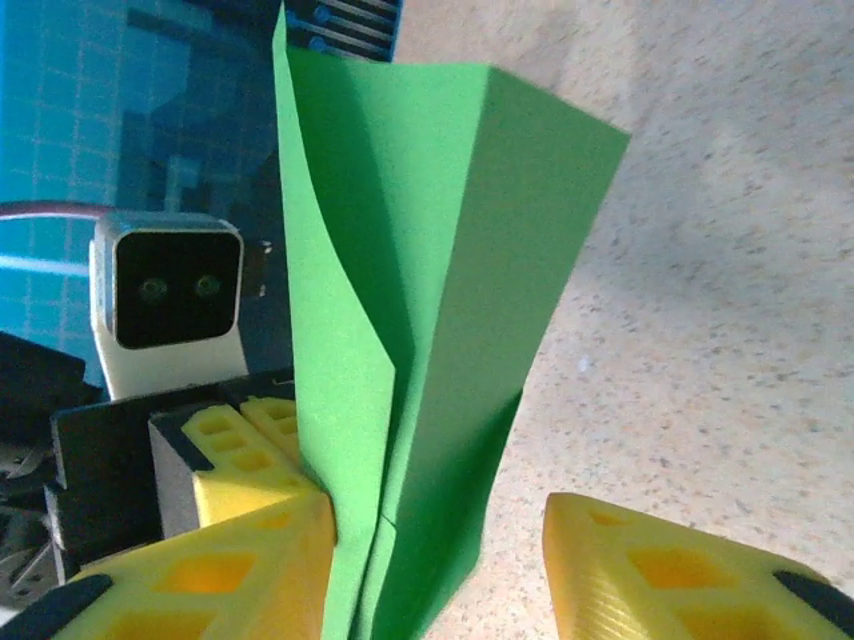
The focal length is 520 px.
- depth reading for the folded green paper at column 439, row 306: 0.098 metres
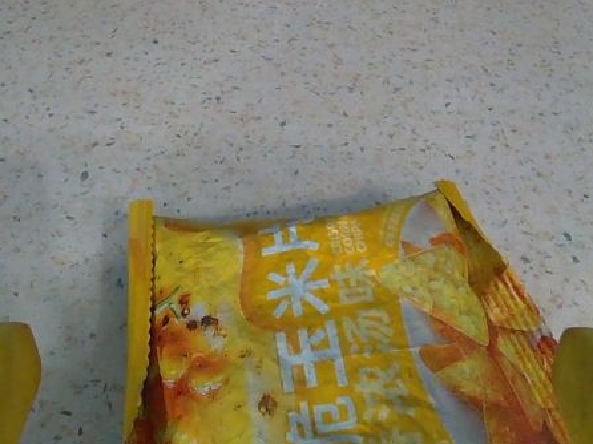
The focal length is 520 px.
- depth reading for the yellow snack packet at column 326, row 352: 0.127 metres
